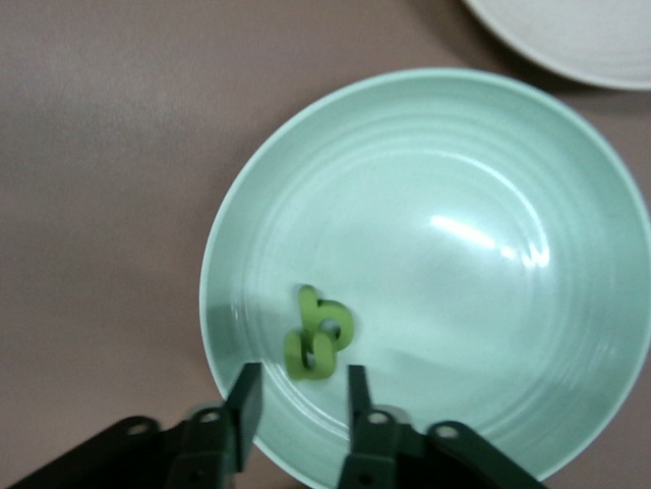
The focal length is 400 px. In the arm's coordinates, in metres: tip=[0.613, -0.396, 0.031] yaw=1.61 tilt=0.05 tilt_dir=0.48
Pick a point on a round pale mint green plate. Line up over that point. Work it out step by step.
Round pale mint green plate: at (446, 203)
Going straight down, the gripper lands at: (305, 379)
Error right in the image ≈ 0.068 m
Error up in the image ≈ 0.079 m
Image right, in the arm's axes = (cos(yaw), sin(yaw)) = (cos(1.61), sin(1.61)) = (-0.039, 0.999)
Image up, in the arm's axes = (-sin(yaw), cos(yaw)) = (-0.999, -0.039)
Move = error right × image right + error up × image up = 0.068 × (-0.039, 0.999) + 0.079 × (-0.999, -0.039) = (-0.082, 0.065) m
Goal = tip + move = (0.613, -0.396) + (-0.082, 0.065) = (0.531, -0.331) m
Length of the move = √((-0.082)² + 0.065²) = 0.105 m
Lined up before the move (within 0.02 m)? 0.105 ≥ 0.02, so no
